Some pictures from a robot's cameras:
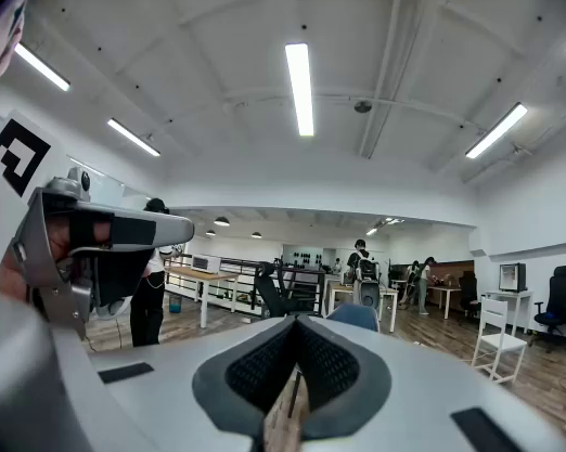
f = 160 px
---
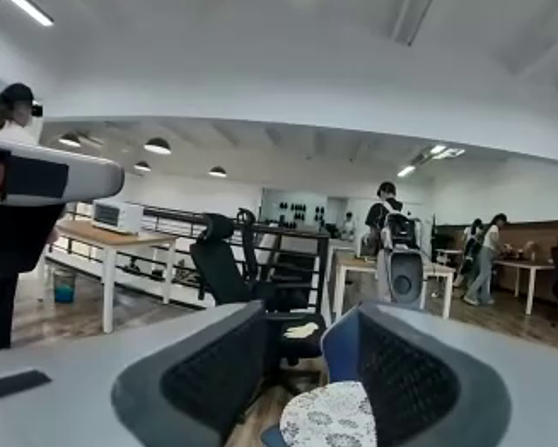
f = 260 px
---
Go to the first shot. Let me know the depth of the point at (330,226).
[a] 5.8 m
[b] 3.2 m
[a] 5.8 m

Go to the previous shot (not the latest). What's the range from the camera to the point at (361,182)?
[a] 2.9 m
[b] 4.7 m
[a] 2.9 m

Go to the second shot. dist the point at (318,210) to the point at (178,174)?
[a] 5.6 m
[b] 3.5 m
[b] 3.5 m

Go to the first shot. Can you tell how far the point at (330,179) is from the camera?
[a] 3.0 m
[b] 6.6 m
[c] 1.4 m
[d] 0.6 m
[a] 3.0 m

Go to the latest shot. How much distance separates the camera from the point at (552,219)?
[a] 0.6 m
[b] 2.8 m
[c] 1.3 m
[b] 2.8 m

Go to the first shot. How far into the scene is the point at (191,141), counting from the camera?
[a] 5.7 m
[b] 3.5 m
[b] 3.5 m

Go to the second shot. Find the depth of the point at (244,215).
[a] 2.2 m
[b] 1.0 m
[a] 2.2 m

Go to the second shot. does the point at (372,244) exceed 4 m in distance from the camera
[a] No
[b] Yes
[a] No

